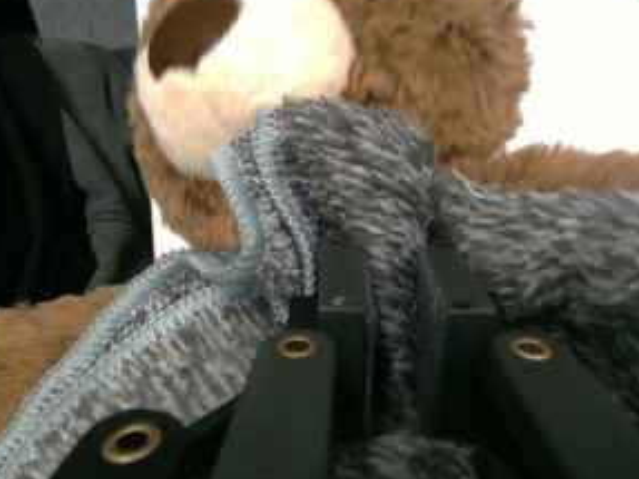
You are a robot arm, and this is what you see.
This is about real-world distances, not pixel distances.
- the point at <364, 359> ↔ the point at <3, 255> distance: 0.26 m
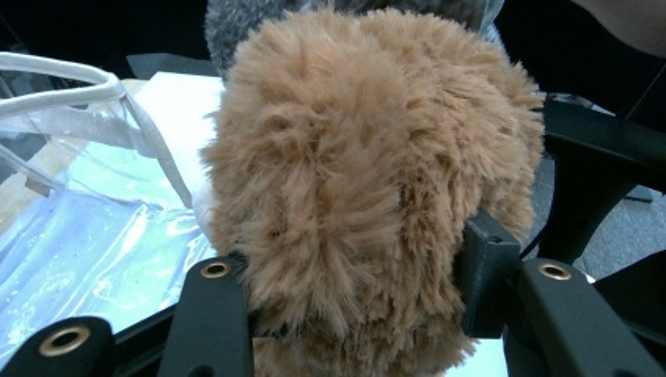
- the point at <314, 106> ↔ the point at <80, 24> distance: 1.71 m
